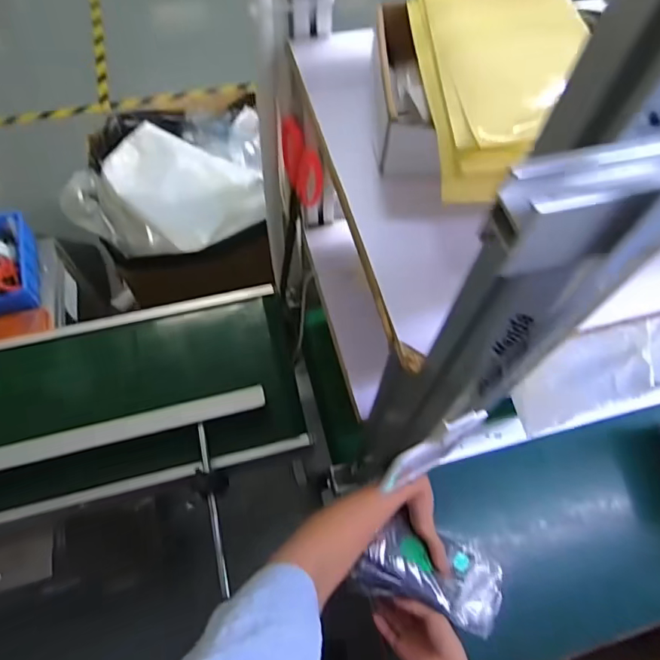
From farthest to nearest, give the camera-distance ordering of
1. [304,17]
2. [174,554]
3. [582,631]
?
[174,554], [582,631], [304,17]

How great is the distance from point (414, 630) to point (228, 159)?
108.9 centimetres

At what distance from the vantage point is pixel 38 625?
0.907m

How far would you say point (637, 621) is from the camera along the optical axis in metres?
0.720

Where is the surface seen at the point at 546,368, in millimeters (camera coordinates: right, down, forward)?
(249, 44, 553)

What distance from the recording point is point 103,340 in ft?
2.997

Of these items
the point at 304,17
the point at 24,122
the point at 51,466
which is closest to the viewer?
the point at 304,17

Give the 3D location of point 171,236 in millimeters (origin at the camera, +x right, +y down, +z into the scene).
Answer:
(-376, -223, 1148)

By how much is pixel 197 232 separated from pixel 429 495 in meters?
0.817

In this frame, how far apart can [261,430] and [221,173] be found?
68.8cm

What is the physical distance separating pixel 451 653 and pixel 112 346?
0.736m

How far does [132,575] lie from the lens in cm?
105.5

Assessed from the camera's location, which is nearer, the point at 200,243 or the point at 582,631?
the point at 582,631

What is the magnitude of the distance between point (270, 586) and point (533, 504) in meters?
0.529

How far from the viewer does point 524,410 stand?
0.571 meters

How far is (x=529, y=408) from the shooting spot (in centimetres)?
56.6

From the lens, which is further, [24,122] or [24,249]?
[24,122]

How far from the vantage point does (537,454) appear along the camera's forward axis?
789mm

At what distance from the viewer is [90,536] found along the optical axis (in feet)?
3.344

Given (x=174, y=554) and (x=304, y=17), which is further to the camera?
(x=174, y=554)

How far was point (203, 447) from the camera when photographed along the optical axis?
698 mm

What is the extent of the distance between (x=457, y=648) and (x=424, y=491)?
6.96 inches

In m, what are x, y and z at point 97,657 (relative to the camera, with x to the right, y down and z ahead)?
(-0.460, 0.647, 0.973)
